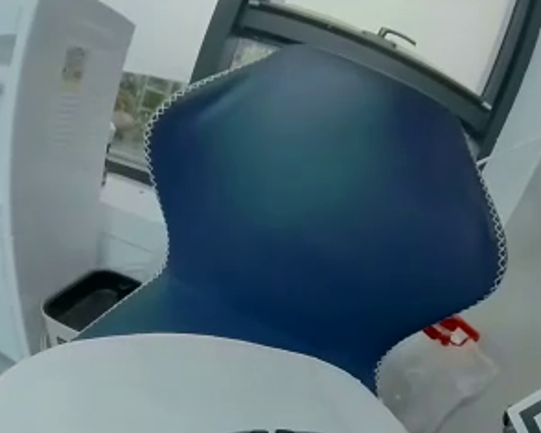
Query: Who's farther from the camera here, the point at column 194, row 297 or the point at column 363, row 240? Format: JSON
Result: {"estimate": "point at column 194, row 297"}
Query: What depth does the camera see the point at column 330, row 292 at? (Unit: metres) Format: JSON
Result: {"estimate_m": 0.358}
Query: distance from camera to the point at column 229, row 190? (Unit: metres) Format: JSON
Result: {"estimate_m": 0.370}
Query: closest to cam between the point at column 479, row 102 and the point at column 269, row 218? Format: JSON
Result: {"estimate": "point at column 269, row 218"}
